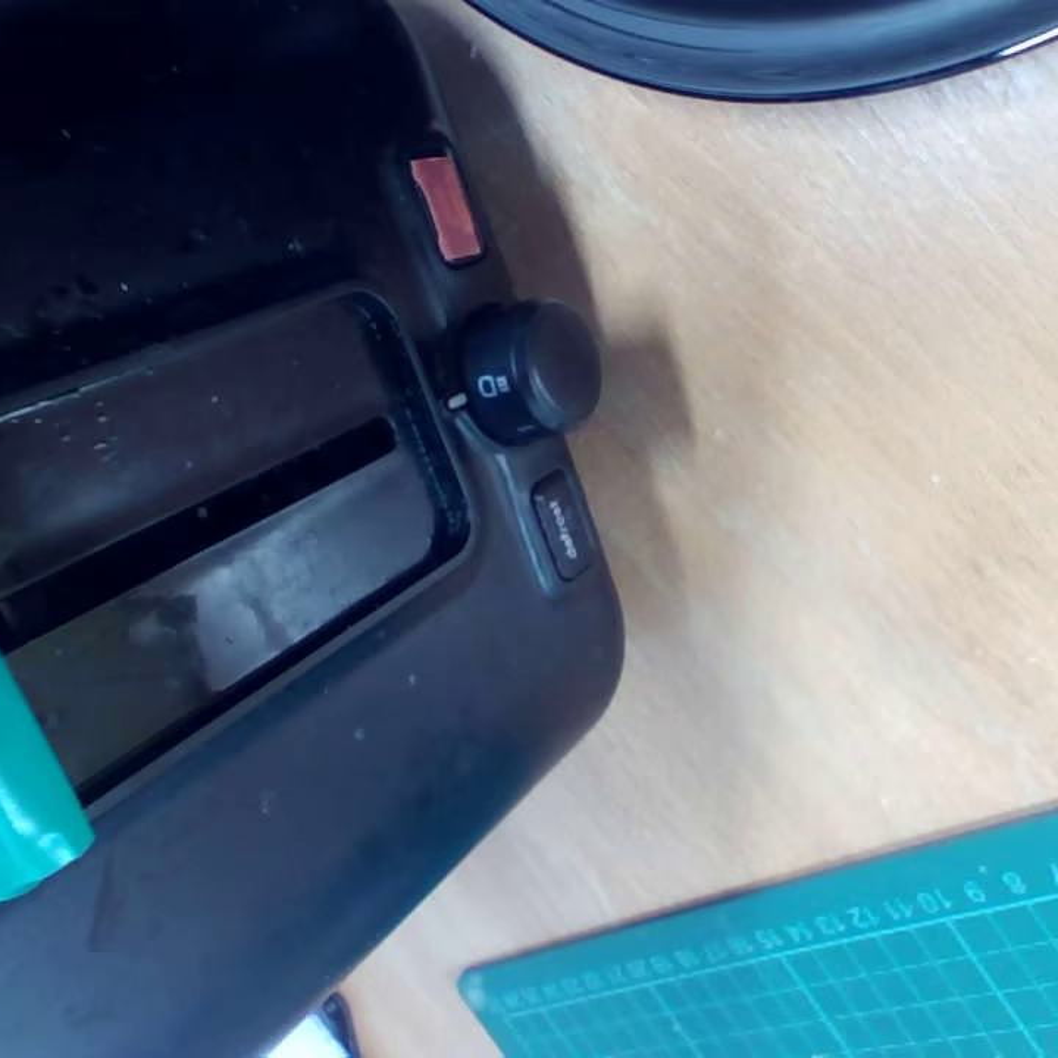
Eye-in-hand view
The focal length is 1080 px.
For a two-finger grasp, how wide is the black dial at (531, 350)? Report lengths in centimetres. Roughly 3.7 centimetres.
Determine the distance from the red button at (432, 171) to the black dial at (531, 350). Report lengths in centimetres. Approximately 5.6 centimetres.
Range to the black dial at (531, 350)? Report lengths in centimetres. The black dial at (531, 350) sits about 26.1 centimetres away.
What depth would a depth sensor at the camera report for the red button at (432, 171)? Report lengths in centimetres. That's 27.6 centimetres.
